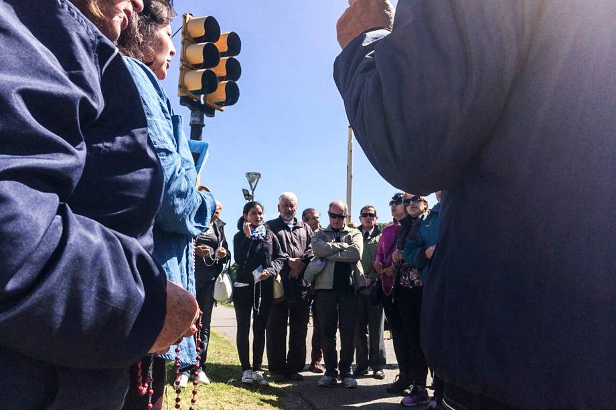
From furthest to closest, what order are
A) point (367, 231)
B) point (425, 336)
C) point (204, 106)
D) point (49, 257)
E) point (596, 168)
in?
point (367, 231), point (204, 106), point (425, 336), point (596, 168), point (49, 257)

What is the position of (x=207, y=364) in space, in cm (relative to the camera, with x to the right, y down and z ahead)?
(-144, 228, 680)

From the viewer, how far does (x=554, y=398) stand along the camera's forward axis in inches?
33.7

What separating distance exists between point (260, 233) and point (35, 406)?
552 cm

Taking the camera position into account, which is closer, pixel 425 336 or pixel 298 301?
pixel 425 336

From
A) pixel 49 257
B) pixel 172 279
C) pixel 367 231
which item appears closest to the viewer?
pixel 49 257

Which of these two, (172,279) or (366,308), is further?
(366,308)

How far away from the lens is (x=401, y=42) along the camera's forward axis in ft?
3.23

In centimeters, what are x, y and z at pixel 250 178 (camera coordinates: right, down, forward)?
(-158, -71, 1301)

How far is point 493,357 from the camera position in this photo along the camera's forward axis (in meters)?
0.93

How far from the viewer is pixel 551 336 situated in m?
0.87

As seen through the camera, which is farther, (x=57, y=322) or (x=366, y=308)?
(x=366, y=308)

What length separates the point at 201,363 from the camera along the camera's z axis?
17.6ft

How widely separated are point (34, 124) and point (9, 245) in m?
0.18

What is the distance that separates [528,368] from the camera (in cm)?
89

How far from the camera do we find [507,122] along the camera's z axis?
98 cm

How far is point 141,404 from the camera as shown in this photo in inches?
62.1

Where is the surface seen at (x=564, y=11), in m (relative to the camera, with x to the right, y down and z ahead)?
(0.50, -0.38, 0.92)

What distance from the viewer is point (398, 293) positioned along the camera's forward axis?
17.8 feet

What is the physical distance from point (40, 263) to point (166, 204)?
0.86 meters

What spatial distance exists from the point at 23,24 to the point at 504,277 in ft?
3.15

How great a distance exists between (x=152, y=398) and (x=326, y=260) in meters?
4.59

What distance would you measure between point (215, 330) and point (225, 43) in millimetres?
8601
